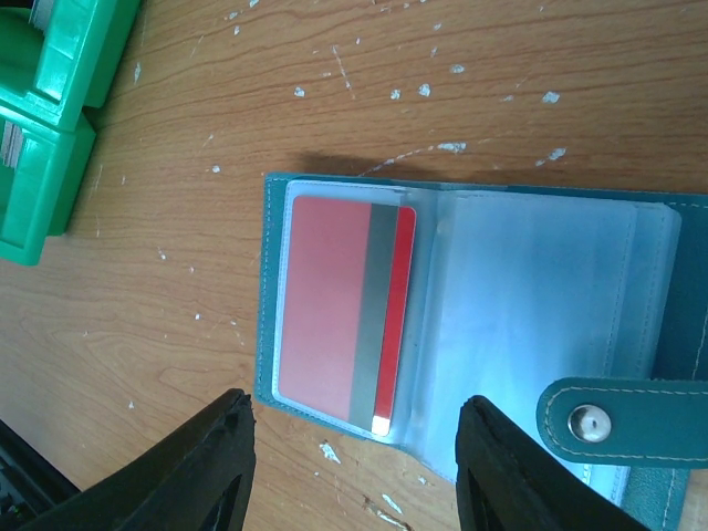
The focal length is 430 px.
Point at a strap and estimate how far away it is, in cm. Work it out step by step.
Pixel: (657, 428)
Endpoints: (621, 465), (624, 379)
Apparent size = sqrt((624 - 621)^2 + (465 - 379)^2) = 86 px
True size ≈ 2.1 cm
Depth = focal length * true size / apparent size = 430 * 2.1 / 86 = 10.5 cm
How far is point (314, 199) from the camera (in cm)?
16.8
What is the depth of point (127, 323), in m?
0.298
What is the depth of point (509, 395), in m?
0.129
